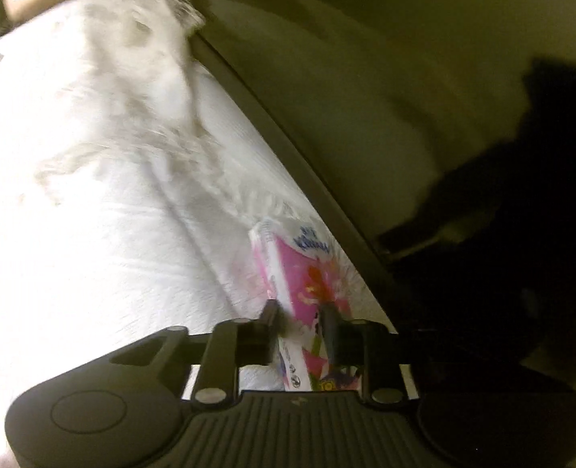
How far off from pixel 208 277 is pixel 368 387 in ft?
0.415

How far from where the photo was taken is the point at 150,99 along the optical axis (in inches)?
7.76

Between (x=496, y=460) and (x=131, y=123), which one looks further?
(x=131, y=123)

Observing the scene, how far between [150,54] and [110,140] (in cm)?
9.3

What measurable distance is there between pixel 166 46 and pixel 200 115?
75 millimetres

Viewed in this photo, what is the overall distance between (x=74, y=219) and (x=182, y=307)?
3.77 inches

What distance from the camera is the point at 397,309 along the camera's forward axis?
0.135m

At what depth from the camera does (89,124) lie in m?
0.172

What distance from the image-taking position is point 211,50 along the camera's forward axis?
179mm

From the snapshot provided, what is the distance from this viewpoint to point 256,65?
0.513ft

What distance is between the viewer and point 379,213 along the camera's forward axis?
137 millimetres

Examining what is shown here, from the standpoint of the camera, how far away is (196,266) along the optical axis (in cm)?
16.9

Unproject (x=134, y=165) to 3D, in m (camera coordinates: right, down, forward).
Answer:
(-0.103, -0.046, 0.179)

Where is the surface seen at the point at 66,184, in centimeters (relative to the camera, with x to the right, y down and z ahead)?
(-15.5, -3.6, 16.5)

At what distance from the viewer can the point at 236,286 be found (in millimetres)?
176

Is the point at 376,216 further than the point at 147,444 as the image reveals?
Yes

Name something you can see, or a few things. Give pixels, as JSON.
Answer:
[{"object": "pink tissue pack", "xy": [296, 279]}]

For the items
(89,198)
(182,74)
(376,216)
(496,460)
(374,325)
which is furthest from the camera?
(182,74)
